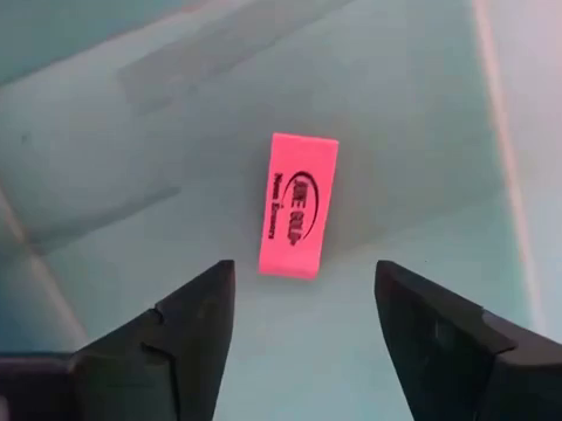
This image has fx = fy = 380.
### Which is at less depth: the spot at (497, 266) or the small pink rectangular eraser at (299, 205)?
the small pink rectangular eraser at (299, 205)

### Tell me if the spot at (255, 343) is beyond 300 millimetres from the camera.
no

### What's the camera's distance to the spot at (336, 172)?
roughly 13 centimetres

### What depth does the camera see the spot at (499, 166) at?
roughly 13 centimetres

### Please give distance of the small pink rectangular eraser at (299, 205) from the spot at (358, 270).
roughly 4 centimetres

